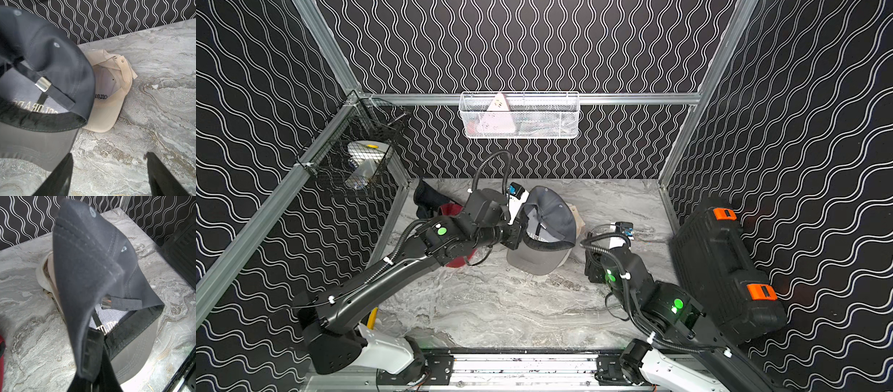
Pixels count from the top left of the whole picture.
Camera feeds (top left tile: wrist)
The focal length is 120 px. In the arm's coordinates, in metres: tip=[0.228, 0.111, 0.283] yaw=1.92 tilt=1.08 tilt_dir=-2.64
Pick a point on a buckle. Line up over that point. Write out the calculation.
Buckle: at (43, 84)
Spot straight below the gripper: (139, 173)
Offset right in the picture: about -0.140 m
Offset up in the picture: about 0.120 m
Picture right, in the arm's axes = (cos(yaw), sin(yaw)) = (cos(1.92), sin(1.92)) = (-0.342, 0.940)
Picture up, in the arm's axes = (-sin(yaw), cos(yaw)) = (-0.940, -0.342)
Move = offset right * picture right + offset up * picture up = -0.140 * (-0.342, 0.940) + 0.120 * (-0.940, -0.342) = (-0.065, -0.173) m
Target = tip + move = (0.228, 0.111) + (-0.065, -0.173) = (0.163, -0.062) m
Length of the move = sqrt((-0.065)^2 + (-0.173)^2) = 0.185 m
Lined up already (within 0.02 m)? 0.185 >= 0.02, so no
